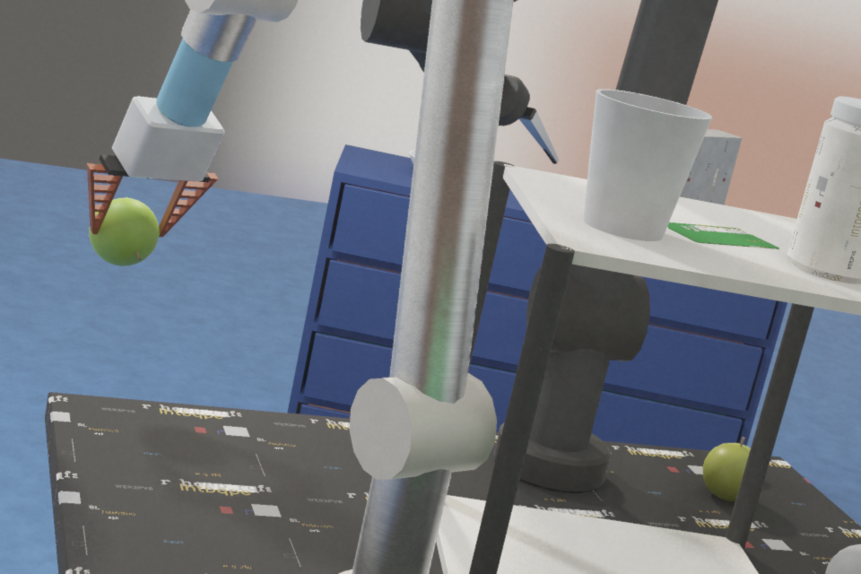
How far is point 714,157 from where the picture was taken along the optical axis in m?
2.935

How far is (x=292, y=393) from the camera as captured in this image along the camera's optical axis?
2.944 m

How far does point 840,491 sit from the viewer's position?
157.34 inches

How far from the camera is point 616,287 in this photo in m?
1.417

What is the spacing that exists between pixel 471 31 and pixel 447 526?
489 millimetres

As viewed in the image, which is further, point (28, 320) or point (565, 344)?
point (28, 320)

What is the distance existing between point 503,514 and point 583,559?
25.6 cm

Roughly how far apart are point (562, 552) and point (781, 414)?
0.804 ft

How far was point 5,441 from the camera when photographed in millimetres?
3208

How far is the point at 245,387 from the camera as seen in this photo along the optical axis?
3813mm

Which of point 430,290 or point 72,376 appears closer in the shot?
point 430,290

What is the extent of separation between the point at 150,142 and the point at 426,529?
0.459 meters

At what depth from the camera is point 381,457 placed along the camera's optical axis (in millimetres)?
1036

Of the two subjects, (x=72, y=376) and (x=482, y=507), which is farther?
(x=72, y=376)

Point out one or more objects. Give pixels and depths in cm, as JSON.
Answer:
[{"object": "cup", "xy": [639, 162], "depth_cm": 107.2}]

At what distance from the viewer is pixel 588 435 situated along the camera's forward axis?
1.476 meters

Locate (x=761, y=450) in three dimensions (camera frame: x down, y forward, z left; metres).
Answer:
(0.151, 1.373, -0.306)

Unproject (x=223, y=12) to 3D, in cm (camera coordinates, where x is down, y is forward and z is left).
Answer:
(-23.0, 124.5, 17.3)
